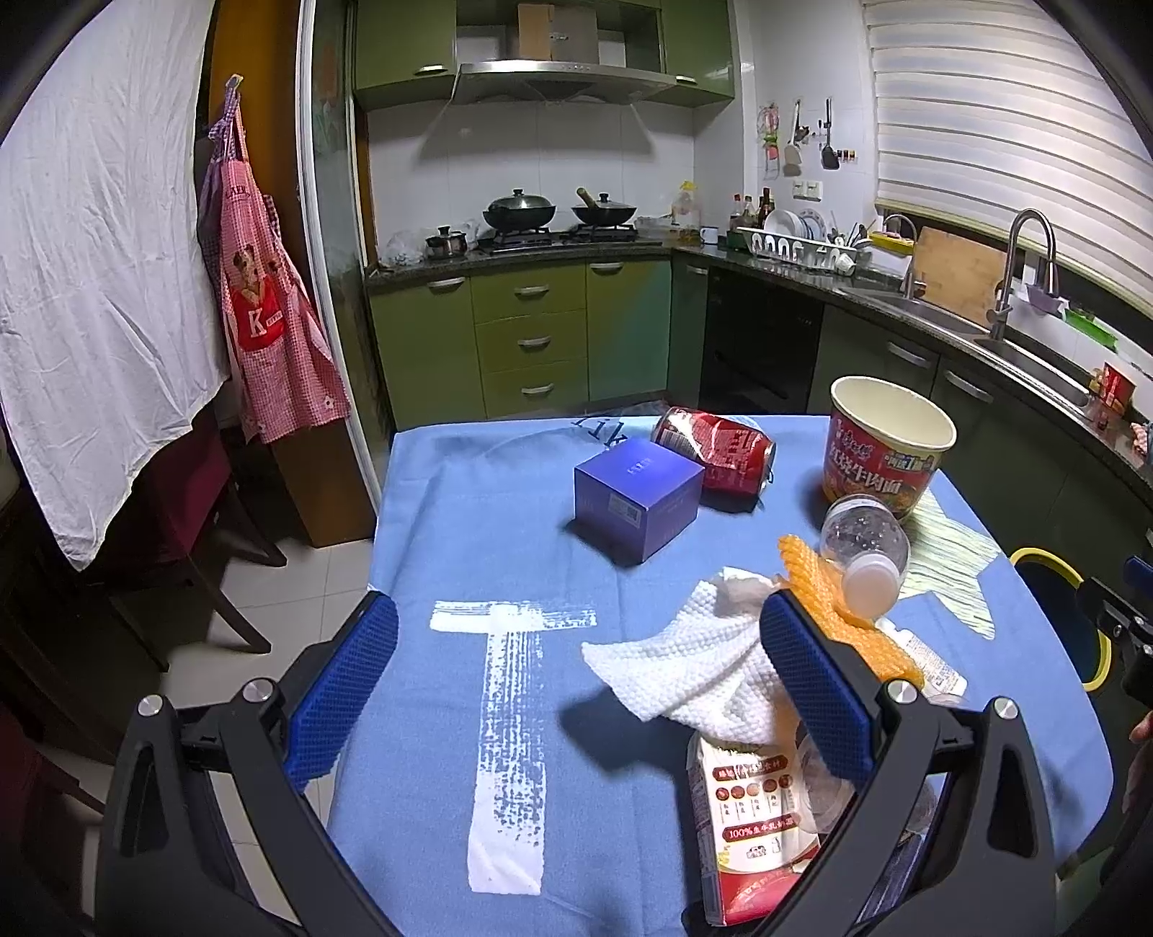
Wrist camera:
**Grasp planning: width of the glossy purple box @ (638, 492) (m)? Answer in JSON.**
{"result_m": 0.093}

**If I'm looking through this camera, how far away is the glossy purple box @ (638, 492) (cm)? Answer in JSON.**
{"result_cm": 32.5}

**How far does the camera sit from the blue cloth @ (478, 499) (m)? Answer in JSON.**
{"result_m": 0.413}

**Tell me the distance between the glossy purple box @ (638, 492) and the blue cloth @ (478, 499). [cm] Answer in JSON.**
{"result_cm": 16.4}

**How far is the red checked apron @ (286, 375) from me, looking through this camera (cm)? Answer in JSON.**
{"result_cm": 95.2}

